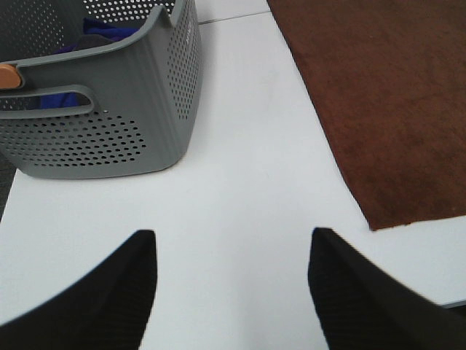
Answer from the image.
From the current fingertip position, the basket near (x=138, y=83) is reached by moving 89 millimeters left, 15 millimeters up and 263 millimeters forward.
